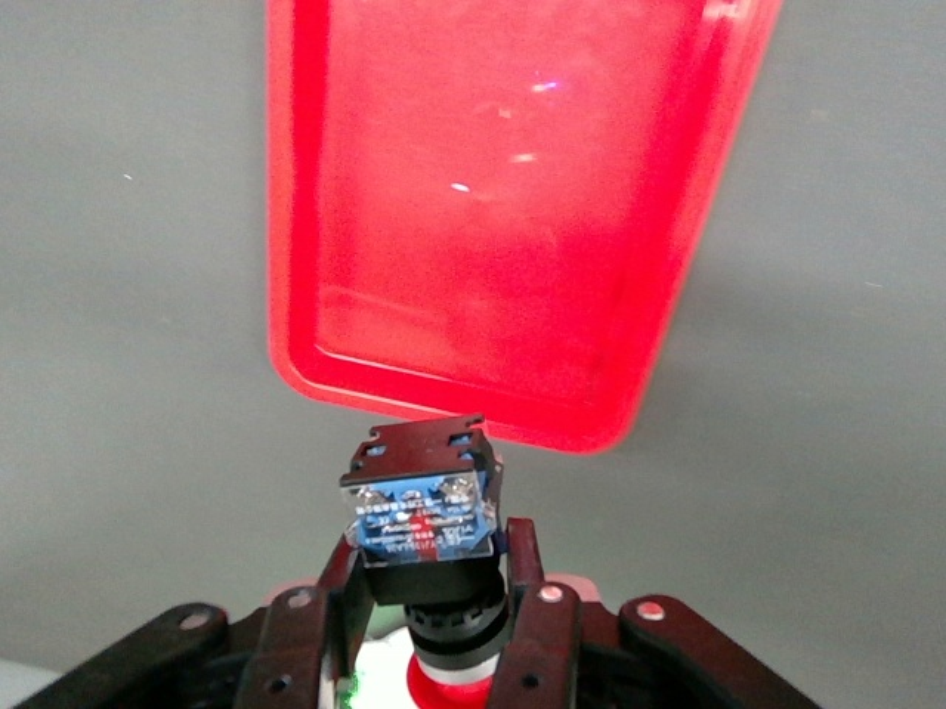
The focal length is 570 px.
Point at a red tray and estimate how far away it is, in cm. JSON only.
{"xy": [494, 170], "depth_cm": 36.6}
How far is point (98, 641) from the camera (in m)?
0.660
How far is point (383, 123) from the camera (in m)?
0.361
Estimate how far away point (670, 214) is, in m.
0.355
